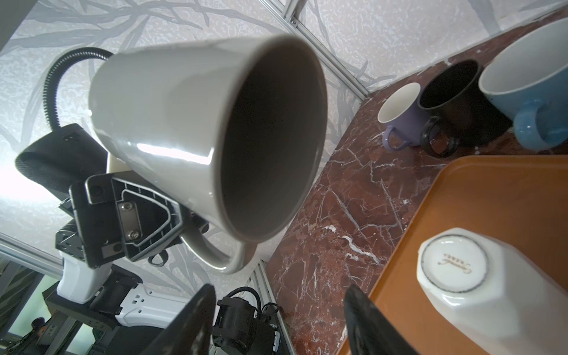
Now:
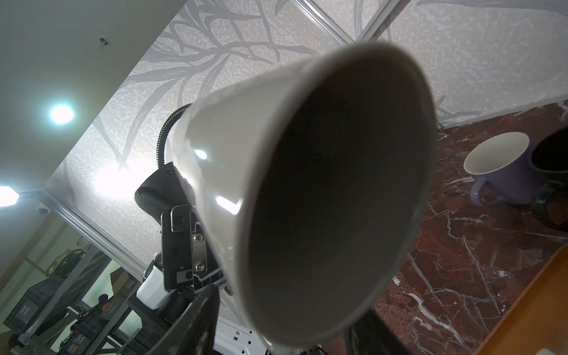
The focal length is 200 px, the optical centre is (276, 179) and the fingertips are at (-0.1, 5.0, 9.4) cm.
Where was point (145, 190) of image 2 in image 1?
[31, 157]
